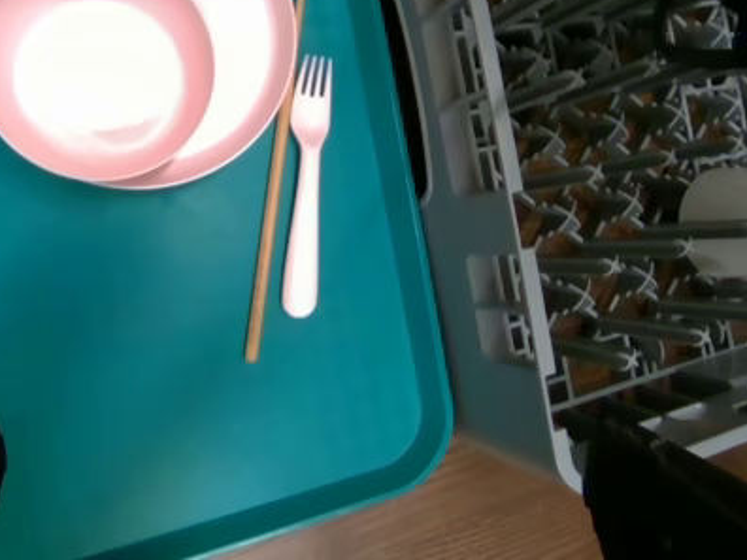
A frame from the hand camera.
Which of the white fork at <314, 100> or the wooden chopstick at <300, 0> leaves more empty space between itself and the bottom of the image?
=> the wooden chopstick
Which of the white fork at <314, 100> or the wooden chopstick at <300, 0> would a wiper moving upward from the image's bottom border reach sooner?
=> the white fork
